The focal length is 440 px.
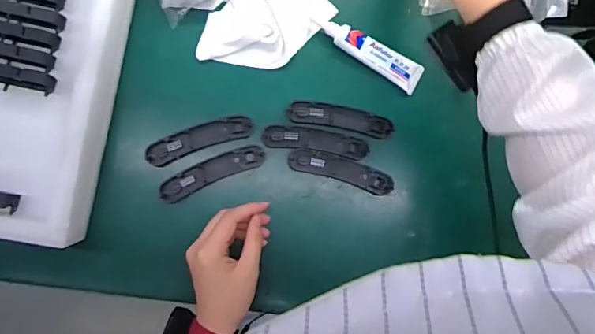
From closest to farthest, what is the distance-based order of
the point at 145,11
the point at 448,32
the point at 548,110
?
the point at 548,110 < the point at 448,32 < the point at 145,11

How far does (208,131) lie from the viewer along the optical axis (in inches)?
20.23

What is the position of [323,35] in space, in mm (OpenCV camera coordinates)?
(30, -156, 528)

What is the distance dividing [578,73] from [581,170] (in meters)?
0.090

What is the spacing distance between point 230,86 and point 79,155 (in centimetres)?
17.8

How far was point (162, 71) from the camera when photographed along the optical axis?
1.671 feet

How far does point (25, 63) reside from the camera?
0.471 m

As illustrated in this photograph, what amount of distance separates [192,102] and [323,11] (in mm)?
188

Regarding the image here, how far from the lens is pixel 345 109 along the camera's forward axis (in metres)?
0.526

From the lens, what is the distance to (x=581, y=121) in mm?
351

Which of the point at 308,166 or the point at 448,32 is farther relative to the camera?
the point at 308,166

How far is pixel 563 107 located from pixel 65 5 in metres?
0.494

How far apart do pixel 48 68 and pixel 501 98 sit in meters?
0.448

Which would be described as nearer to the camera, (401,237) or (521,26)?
(521,26)

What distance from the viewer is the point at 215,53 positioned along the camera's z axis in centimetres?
51.3

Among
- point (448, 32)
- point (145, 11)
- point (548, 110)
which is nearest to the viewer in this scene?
point (548, 110)

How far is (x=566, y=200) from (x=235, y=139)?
0.334m

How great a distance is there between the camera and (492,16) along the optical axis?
39.5cm

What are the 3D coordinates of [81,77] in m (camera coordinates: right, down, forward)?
(-0.217, -0.090, 0.448)

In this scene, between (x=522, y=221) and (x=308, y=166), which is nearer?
(x=522, y=221)

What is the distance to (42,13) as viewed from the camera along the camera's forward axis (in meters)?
0.472

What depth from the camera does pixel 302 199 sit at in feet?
1.695

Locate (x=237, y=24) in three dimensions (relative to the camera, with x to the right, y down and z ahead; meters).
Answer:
(-0.069, -0.164, 0.512)
